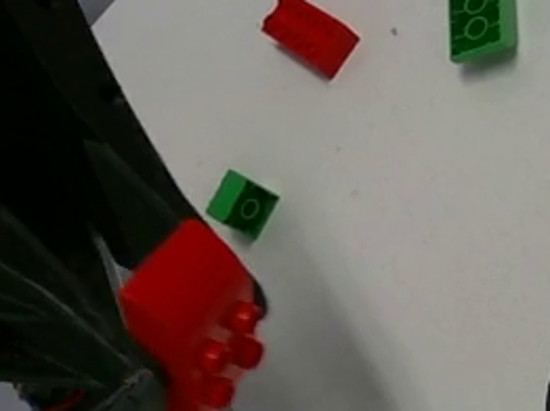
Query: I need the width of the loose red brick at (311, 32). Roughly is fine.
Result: 0.03 meters
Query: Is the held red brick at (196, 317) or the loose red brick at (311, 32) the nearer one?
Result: the held red brick
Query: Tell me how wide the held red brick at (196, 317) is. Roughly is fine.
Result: 0.03 meters
